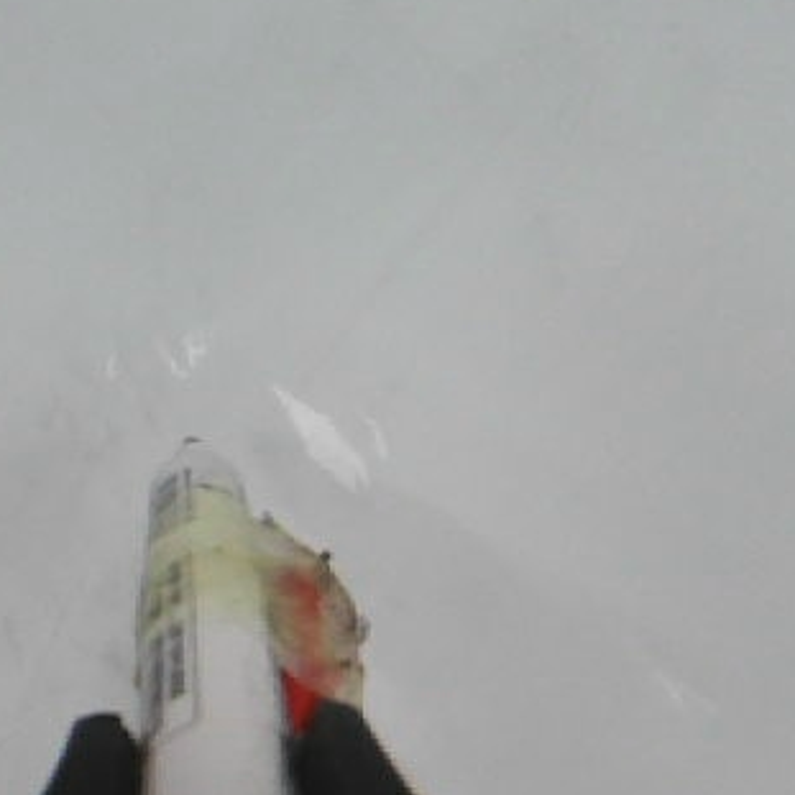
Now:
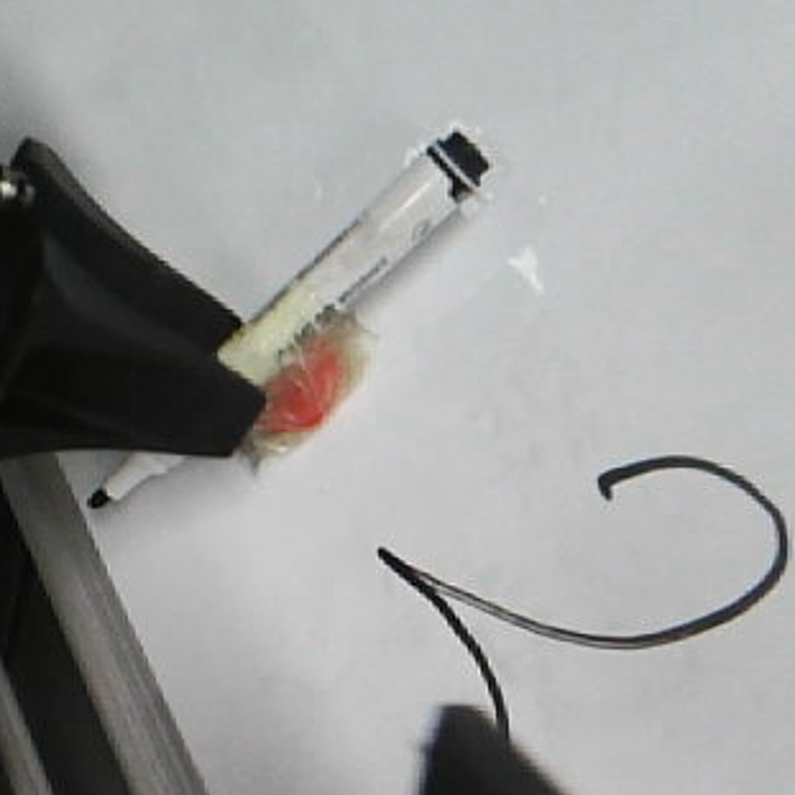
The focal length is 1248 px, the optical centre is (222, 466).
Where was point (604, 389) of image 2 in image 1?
[164, 344]
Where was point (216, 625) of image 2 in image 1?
out of view
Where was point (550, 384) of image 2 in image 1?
[114, 361]
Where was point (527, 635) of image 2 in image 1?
hidden
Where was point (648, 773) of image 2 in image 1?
hidden
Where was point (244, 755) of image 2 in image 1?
out of view
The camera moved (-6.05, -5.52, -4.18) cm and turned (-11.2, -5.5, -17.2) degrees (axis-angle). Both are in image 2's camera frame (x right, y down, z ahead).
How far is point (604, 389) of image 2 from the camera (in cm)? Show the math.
Match in image 1: (164, 344)
Lens distortion: small
Without the rotation = (164, 344) rotated by (11.2, 5.5, 17.2) degrees = (360, 99)
Parallax in y = 99 - 389 = -290 px
Pixels from centre = 99 - 466 = -367 px
Depth = (focal length * move down - pixels from centre * move ahead) / parallax = (1248 * (-5.52) - (-367) * (-4.18)) / (-290) = (-6888.96 - 1534.06) / (-290) = -8423.02 / (-290) = 29.0 cm
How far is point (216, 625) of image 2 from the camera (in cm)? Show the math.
Match in image 1: out of view, so can't triangulate
Depth by eye ~ 33.7 cm
